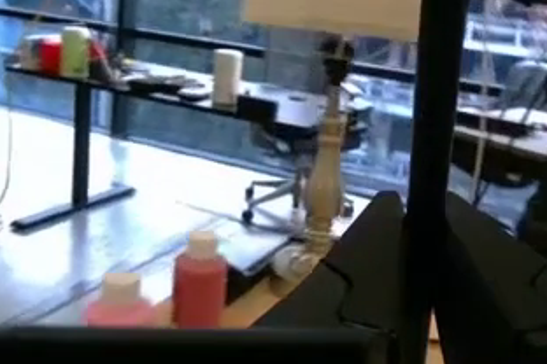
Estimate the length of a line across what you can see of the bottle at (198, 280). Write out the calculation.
Actual span ≈ 4.8 cm
Opposite edges: (174, 280), (227, 280)
Span in pixels = 227 − 174 = 53 px
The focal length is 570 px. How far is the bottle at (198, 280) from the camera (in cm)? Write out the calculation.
Depth = focal length × actual span ÷ span in pixels = 570 × 4.8 ÷ 53 = 51.6 cm
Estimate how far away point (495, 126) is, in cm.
136.8
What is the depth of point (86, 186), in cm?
310.1
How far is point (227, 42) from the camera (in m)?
4.066
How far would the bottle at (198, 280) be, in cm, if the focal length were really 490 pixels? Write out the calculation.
Depth = focal length × actual span ÷ span in pixels = 490 × 4.8 ÷ 53 = 44.4 cm
